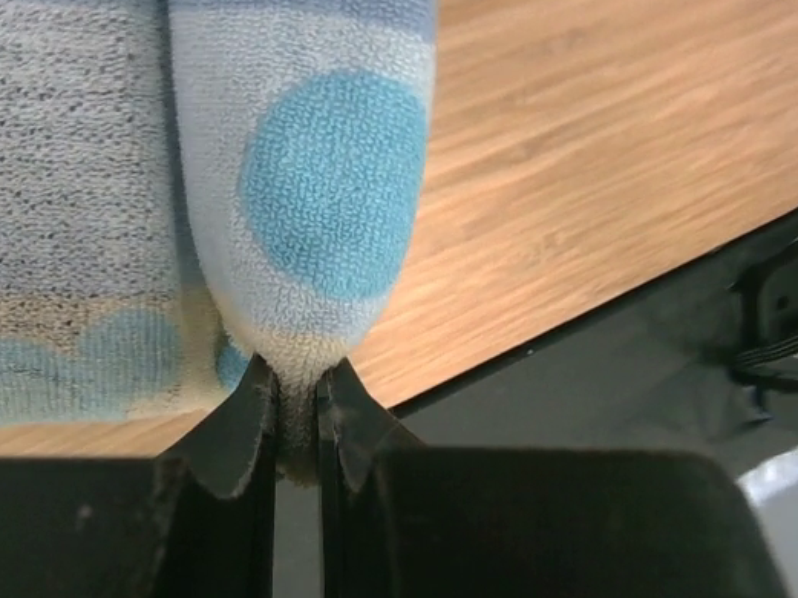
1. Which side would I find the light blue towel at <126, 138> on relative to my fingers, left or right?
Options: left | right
left
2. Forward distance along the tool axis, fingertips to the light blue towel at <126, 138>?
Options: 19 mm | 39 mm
39 mm
